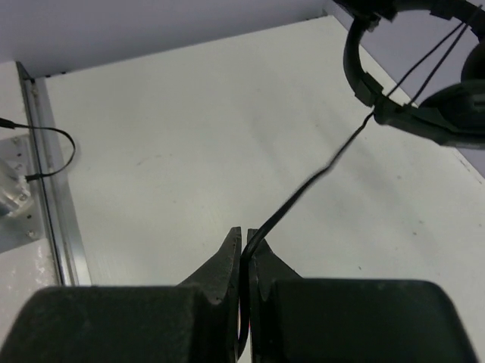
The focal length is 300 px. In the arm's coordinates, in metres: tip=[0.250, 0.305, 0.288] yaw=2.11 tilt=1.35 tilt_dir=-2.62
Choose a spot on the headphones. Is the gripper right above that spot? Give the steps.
Headphones: pixel (449, 119)
Going straight down, the gripper lands at: (223, 306)
Error right in the image: about 0.198 m
Error up in the image: about 0.133 m
Image right, in the arm's axes = (cos(yaw), sin(yaw)) = (cos(2.11), sin(2.11)) = (-0.513, 0.858)
Image up, in the arm's axes = (-sin(yaw), cos(yaw)) = (-0.858, -0.513)
Move = error right * image right + error up * image up = 0.198 * (-0.513, 0.858) + 0.133 * (-0.858, -0.513) = (-0.216, 0.102) m
Goal = tip + move = (0.250, 0.305) + (-0.216, 0.102) = (0.034, 0.407) m
Distance to move = sqrt((-0.216)^2 + 0.102^2) = 0.239 m
Lined up (within 0.02 m)? 0.239 >= 0.02, so no
